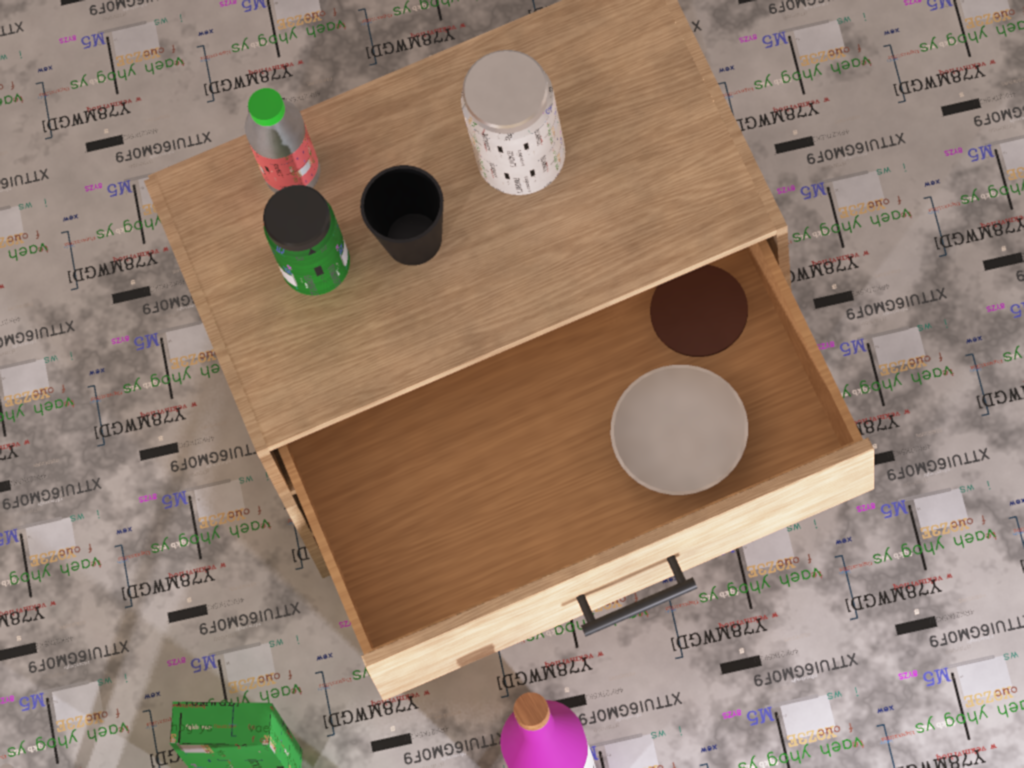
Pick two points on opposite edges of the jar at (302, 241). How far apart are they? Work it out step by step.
Physical size ≈ 6.0 cm
Edges: (273, 253), (338, 227)
Apparent size = sqrt((338 - 273)^2 + (253 - 227)^2) = 70 px
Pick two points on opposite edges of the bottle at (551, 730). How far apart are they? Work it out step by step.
Physical size ≈ 7.2 cm
Edges: (502, 730), (583, 730)
Apparent size = 583 - 502 = 81 px
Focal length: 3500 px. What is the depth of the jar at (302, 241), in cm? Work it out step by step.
Distance = focal length * physical size / apparent size = 3500 * 6.0 / 70 = 300.0 cm
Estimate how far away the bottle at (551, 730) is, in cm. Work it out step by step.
Distance = focal length * physical size / apparent size = 3500 * 7.2 / 81 = 311.1 cm
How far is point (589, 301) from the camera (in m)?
3.048
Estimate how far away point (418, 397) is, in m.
3.164
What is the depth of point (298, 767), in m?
3.315
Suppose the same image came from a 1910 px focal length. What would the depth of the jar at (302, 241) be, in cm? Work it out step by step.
Distance = focal length * physical size / apparent size = 1910 * 6.0 / 70 = 163.7 cm
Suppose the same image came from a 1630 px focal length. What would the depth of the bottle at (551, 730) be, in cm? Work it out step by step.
Distance = focal length * physical size / apparent size = 1630 * 7.2 / 81 = 144.9 cm
